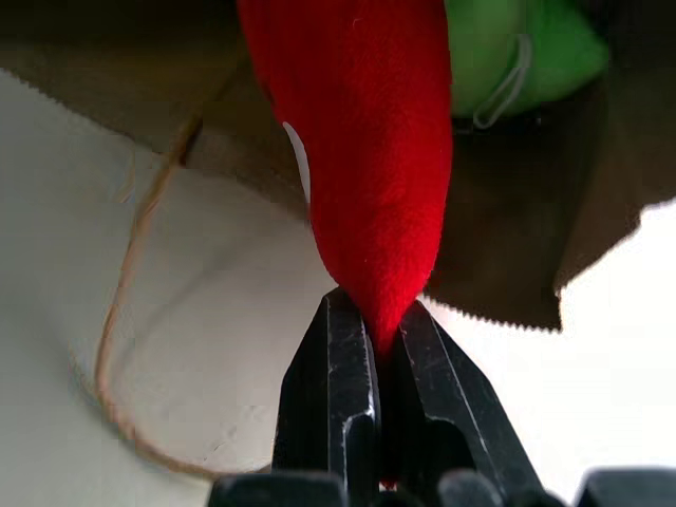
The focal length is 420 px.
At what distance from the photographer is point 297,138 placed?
9.2 centimetres

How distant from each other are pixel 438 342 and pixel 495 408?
13 millimetres

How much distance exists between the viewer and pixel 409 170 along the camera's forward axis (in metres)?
0.080

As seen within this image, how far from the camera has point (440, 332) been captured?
0.072 m

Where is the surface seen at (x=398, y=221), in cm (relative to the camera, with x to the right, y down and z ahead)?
(1.2, -0.6, 7.7)

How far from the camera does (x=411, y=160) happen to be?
8.0cm

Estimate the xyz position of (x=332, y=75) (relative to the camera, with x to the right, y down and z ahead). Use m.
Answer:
(0.000, -0.036, 0.083)

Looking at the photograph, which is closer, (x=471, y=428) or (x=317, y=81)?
(x=471, y=428)

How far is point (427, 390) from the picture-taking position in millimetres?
61

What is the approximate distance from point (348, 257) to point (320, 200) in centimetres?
1.5

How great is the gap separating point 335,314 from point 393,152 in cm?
3.2

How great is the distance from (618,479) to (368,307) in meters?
0.041

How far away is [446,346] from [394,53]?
0.058 meters

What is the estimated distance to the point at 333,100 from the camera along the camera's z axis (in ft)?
0.275

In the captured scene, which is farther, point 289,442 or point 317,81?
point 317,81

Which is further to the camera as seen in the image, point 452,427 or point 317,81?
point 317,81

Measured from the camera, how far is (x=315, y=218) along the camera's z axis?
3.43 inches

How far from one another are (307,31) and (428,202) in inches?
1.71

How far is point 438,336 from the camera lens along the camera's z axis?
7.1 centimetres

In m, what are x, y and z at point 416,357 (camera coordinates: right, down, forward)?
(0.013, 0.016, 0.066)

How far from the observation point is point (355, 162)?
3.17 inches
